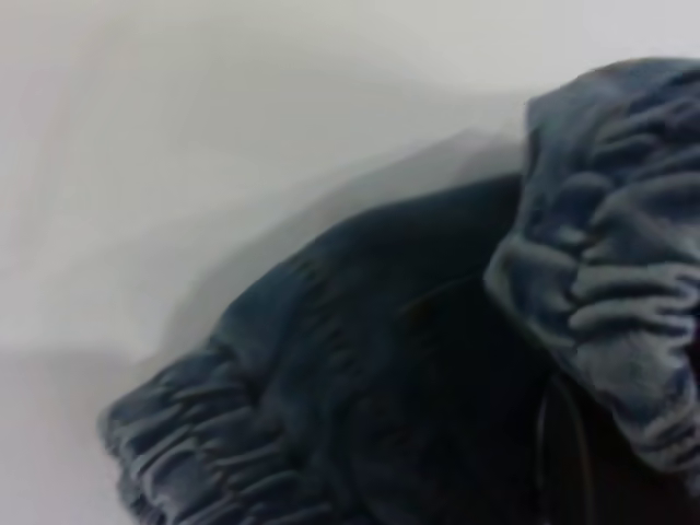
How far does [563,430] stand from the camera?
0.113 meters

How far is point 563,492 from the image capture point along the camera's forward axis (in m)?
0.114

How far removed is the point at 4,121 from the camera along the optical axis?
0.653ft

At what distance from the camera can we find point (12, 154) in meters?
0.197

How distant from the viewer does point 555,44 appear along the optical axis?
29.5 centimetres

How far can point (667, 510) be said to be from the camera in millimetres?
85

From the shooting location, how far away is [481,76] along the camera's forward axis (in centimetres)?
27.4

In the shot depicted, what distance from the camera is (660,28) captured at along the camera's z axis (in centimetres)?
32.6
